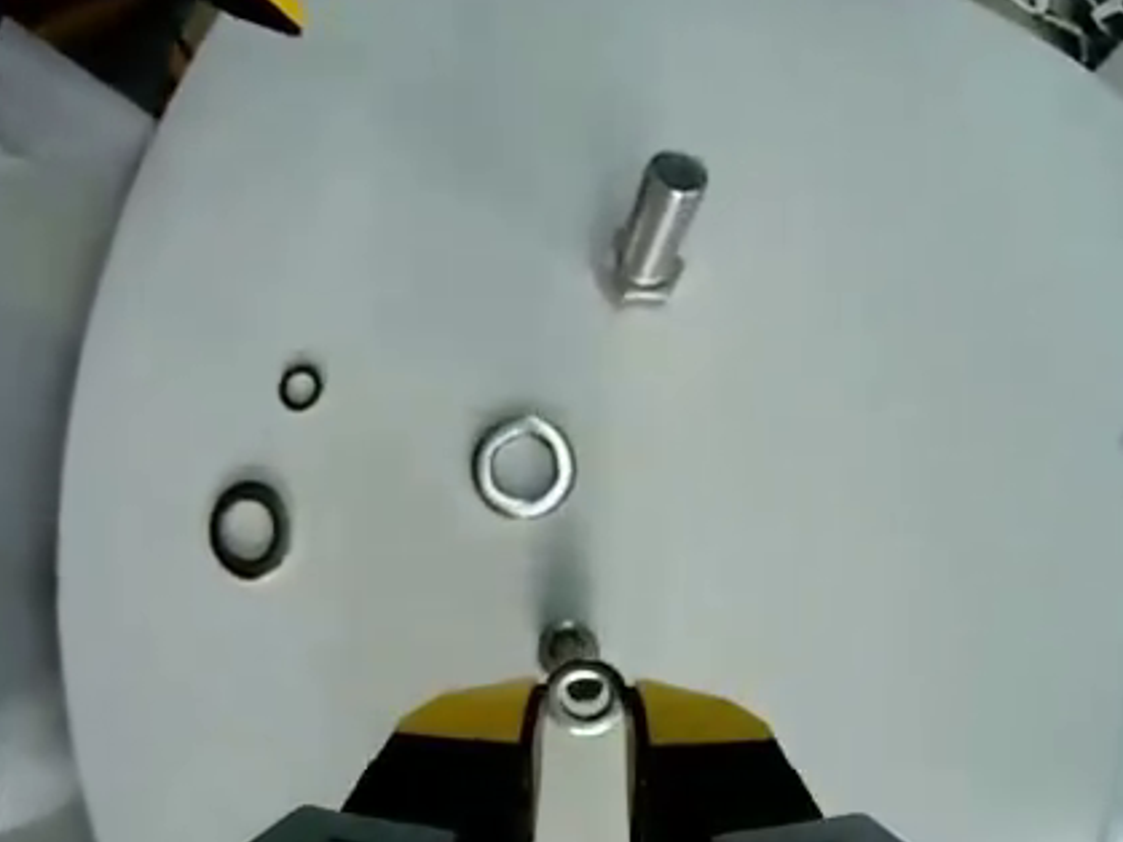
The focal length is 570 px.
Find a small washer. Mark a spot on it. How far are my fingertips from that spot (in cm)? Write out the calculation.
Where the fingertips would meet: pixel (575, 697), depth ≈ 12.5 cm
Small washer: pixel (529, 427), depth ≈ 19.5 cm
Ahead = object depth − fingertip depth = 19.5 − 12.5 = 7.0 cm
Right of the fingertips ≈ -1.4 cm
Down from the fingertips ≈ -6.5 cm
Distance = √(ahead² + right² + down²) = √(7.0² + (-1.4)² + (-6.5)²) = 9.7 cm
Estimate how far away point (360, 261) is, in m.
0.209
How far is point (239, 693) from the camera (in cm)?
17.0
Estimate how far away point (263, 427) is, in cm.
19.2
